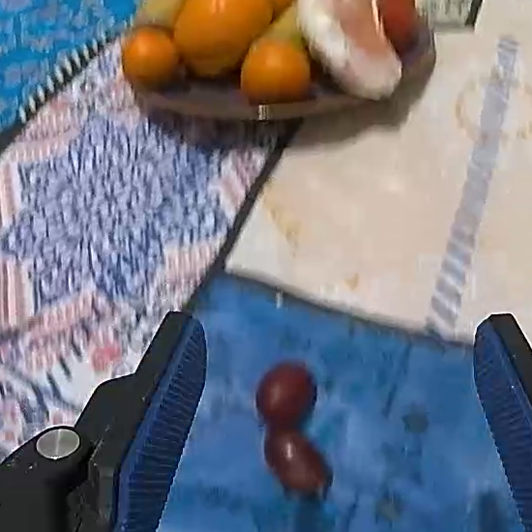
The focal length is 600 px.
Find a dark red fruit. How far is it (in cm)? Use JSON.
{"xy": [285, 391], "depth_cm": 21.2}
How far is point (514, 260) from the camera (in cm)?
25.9
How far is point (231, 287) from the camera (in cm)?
25.7
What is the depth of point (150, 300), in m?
0.253
